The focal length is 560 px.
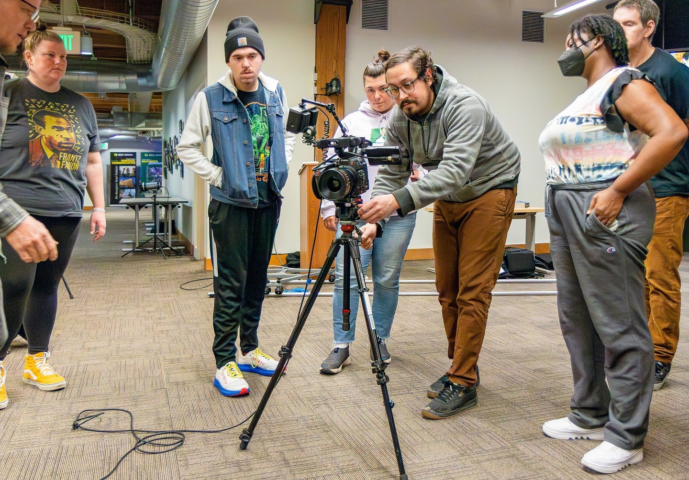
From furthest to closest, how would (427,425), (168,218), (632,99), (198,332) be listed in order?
(168,218)
(198,332)
(427,425)
(632,99)

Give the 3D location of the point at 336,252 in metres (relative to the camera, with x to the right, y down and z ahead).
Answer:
(-0.02, 0.04, 1.72)

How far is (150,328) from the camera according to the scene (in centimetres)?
339

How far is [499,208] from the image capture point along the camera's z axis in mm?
2033

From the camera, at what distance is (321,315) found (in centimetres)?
372

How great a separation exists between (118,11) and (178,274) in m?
4.00

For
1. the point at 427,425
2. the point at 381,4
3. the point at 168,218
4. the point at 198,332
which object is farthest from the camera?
the point at 168,218

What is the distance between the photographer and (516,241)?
22.0ft

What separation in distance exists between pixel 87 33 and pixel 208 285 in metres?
4.26

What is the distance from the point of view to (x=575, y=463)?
5.58ft

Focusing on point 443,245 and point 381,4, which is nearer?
point 443,245

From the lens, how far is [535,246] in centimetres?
680

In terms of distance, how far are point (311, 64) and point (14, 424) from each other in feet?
15.0

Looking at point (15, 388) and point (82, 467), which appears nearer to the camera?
point (82, 467)

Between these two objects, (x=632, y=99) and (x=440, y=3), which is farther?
(x=440, y=3)

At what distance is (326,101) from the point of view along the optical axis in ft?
18.9

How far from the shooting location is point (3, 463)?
171 centimetres

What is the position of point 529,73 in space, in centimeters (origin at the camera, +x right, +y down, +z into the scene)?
(219, -197, 661)

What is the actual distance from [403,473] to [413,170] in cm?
141

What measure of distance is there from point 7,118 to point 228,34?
904 millimetres

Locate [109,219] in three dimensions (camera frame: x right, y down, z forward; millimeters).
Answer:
(-5878, -521, 13984)

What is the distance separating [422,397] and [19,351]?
6.94ft

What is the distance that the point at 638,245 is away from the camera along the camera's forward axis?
1613 mm
